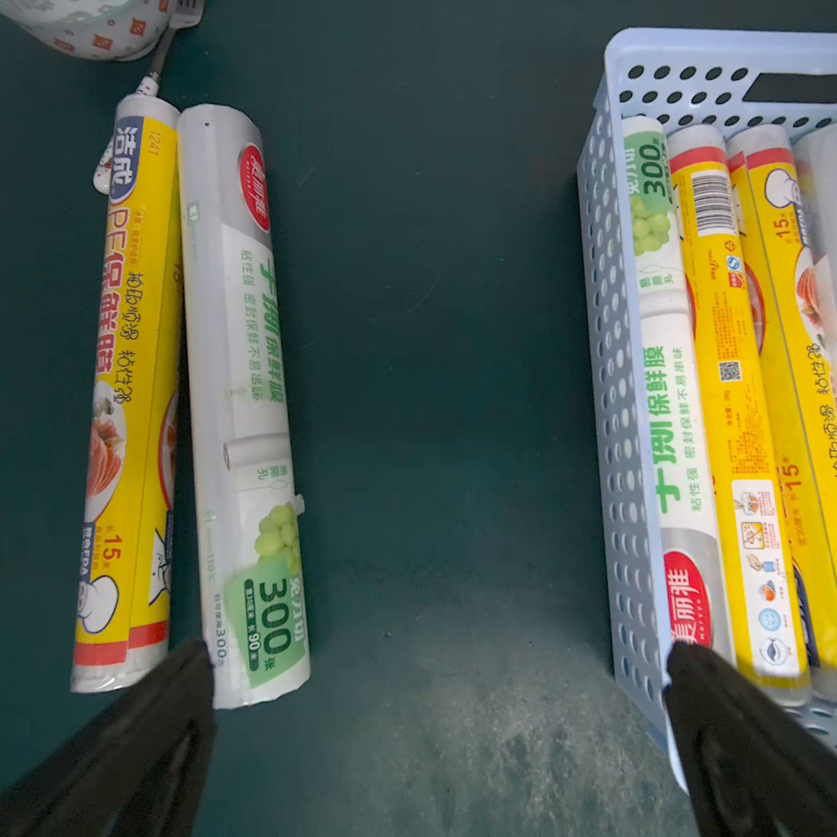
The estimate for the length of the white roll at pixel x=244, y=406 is 29.7 cm.
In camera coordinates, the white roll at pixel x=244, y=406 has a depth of 23.6 cm.
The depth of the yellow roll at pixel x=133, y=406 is 24.3 cm.
